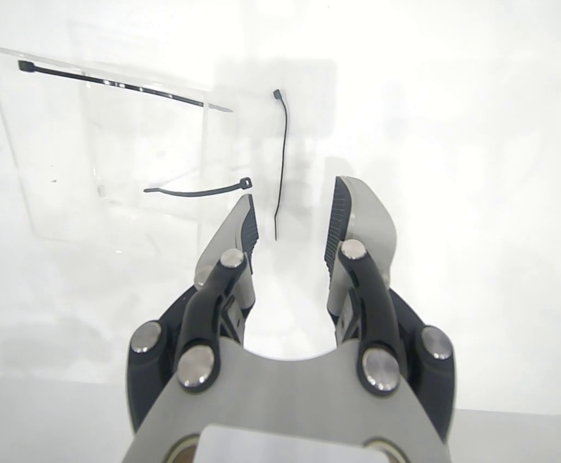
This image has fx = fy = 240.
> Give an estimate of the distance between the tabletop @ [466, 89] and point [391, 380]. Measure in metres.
0.138
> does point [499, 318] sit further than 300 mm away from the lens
nope
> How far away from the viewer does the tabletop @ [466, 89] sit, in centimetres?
11.1
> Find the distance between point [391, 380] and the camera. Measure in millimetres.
58
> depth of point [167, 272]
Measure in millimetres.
204
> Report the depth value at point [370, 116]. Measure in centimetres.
12.4
